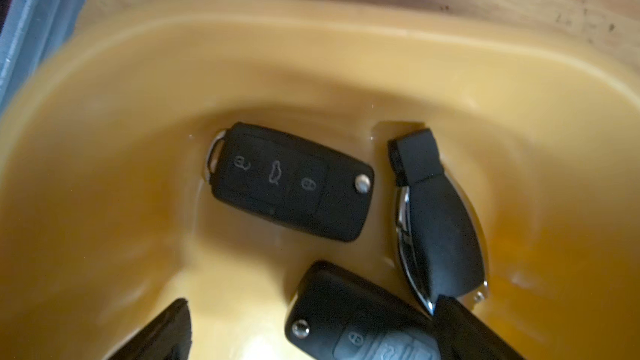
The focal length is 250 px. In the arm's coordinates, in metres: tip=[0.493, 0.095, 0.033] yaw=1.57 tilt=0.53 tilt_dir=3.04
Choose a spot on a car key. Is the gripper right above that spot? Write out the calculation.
Car key: pixel (281, 177)
Spot straight below the gripper: (308, 304)
Gap right in the picture ≈ -0.010 m
Gap up in the picture ≈ 0.047 m
Picture right, in the arm's axes = (cos(yaw), sin(yaw)) = (cos(1.57), sin(1.57)) = (0.001, 1.000)
Picture up, in the arm's axes = (-sin(yaw), cos(yaw)) = (-1.000, 0.001)
Move = gap right × picture right + gap up × picture up = -0.010 × (0.001, 1.000) + 0.047 × (-1.000, 0.001) = (-0.047, -0.010) m
New position = tip + move = (0.493, 0.095) + (-0.047, -0.010) = (0.446, 0.085) m
Length of the move = √((-0.047)² + (-0.010)²) = 0.048 m
Lined up (within 0.02 m)? 0.048 ≥ 0.02, so no
